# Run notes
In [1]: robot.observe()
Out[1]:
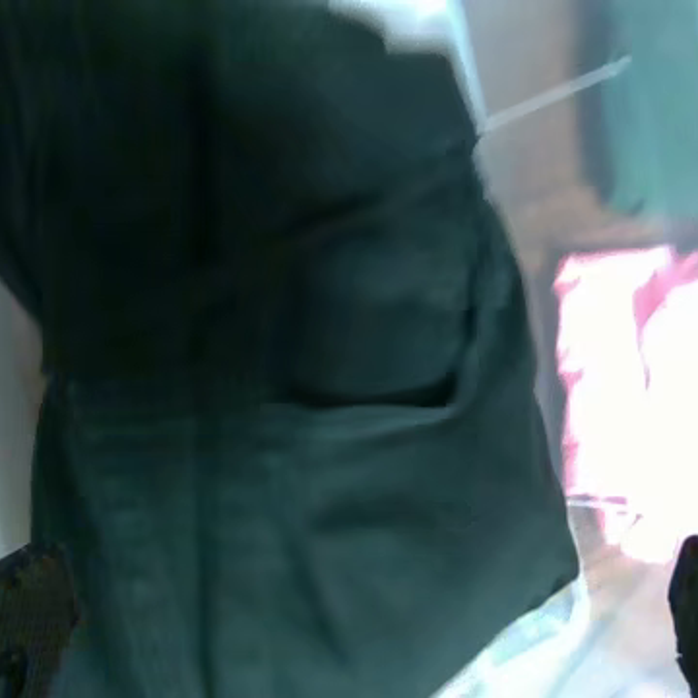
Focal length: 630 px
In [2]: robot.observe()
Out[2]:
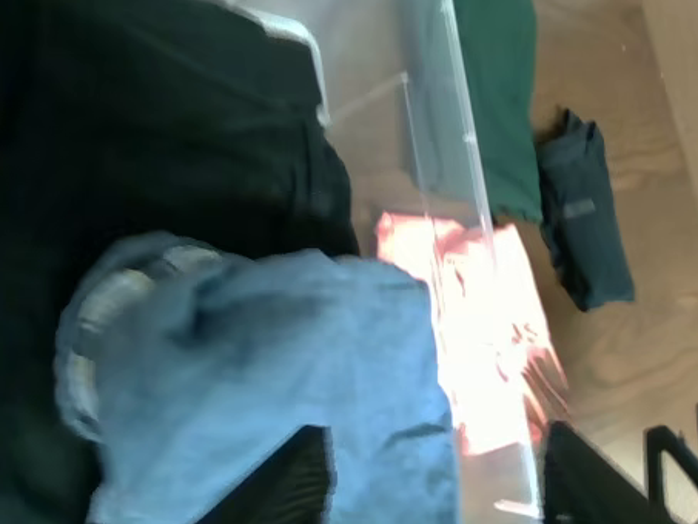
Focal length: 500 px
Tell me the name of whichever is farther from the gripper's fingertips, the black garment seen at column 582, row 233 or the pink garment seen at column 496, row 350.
The black garment.
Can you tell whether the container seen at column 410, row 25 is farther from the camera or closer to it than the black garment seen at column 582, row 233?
Closer.
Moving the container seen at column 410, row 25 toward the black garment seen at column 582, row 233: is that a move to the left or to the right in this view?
Right.
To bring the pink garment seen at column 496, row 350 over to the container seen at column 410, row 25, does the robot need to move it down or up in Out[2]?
Up.
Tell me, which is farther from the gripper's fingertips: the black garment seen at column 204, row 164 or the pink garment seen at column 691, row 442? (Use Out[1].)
The pink garment.
